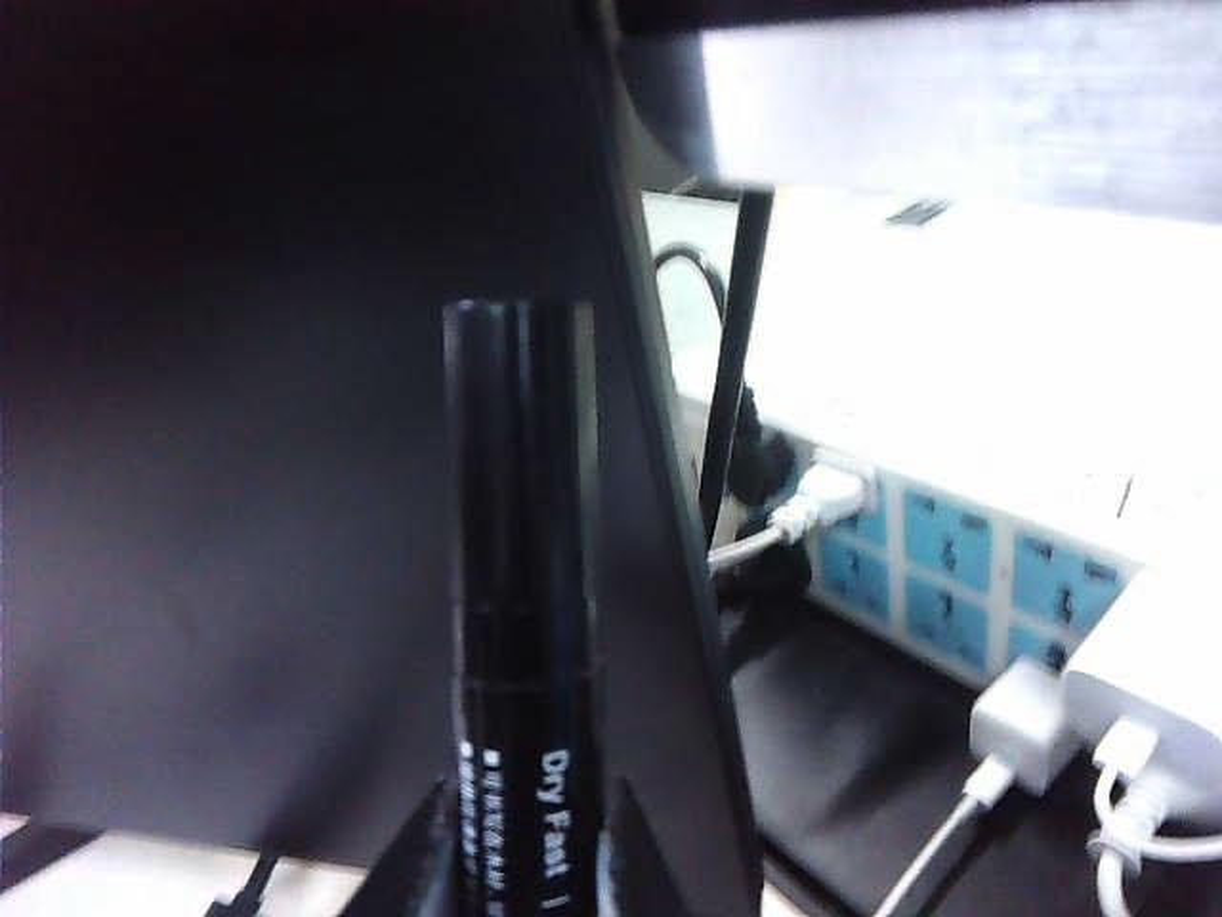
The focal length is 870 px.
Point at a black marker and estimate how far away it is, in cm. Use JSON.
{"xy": [520, 358], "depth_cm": 7.8}
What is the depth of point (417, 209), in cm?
13.4
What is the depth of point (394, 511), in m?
0.17
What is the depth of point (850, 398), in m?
0.35
